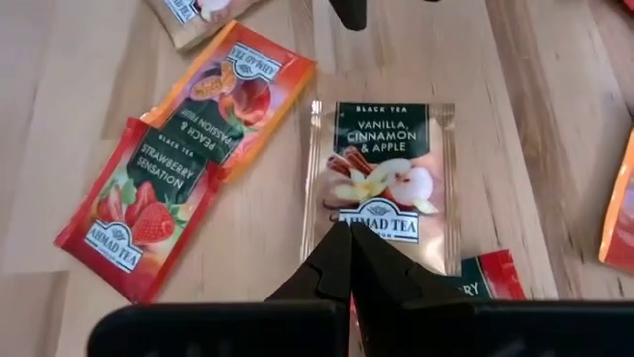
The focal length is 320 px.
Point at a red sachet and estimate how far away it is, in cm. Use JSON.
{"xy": [129, 231], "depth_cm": 15.4}
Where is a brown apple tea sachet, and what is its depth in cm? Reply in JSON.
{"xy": [381, 157], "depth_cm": 14.3}
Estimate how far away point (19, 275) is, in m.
0.164
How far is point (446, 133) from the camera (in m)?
0.145
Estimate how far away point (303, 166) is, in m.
0.153
